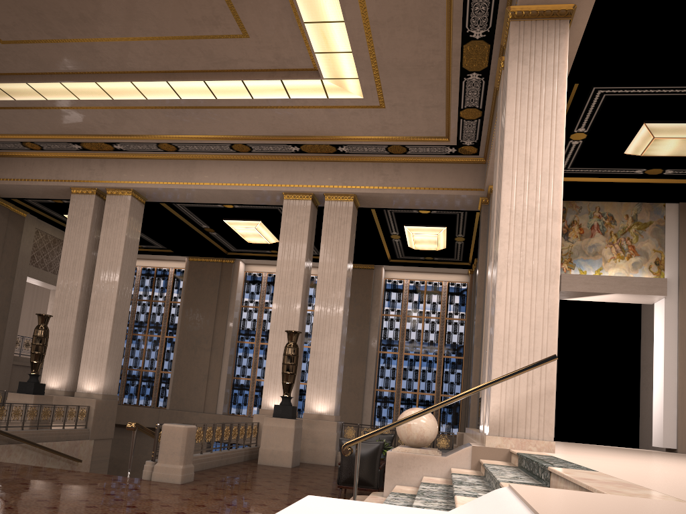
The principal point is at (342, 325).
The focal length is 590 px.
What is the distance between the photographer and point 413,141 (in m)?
13.1

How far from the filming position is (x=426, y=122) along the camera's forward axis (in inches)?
486

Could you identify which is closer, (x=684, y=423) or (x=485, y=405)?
(x=485, y=405)

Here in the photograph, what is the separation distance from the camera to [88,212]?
50.2ft

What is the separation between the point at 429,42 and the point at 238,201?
7188 millimetres

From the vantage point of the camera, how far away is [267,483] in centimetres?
917

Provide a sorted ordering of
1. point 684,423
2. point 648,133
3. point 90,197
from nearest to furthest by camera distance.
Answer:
point 648,133 < point 684,423 < point 90,197

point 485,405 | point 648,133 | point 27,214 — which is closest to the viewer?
point 485,405

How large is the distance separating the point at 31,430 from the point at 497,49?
1142 centimetres

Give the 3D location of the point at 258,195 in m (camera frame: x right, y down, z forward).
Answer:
(-2.12, -3.25, 14.77)

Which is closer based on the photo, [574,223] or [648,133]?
[648,133]

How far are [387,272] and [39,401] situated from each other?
1217 cm

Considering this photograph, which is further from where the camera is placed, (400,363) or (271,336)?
(400,363)

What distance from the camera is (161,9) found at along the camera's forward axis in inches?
381

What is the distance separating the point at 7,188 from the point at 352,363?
453 inches

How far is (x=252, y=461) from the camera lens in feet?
40.5

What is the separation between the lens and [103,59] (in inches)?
445

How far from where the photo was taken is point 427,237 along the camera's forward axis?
1688cm

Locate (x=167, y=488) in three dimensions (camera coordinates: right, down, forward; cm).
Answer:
(-231, 217, 778)

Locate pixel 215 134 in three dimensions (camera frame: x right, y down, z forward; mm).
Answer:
(-2974, -4444, 13755)

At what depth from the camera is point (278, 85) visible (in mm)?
11408

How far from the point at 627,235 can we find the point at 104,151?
12.8 metres

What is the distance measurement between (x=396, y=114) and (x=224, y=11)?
404 cm
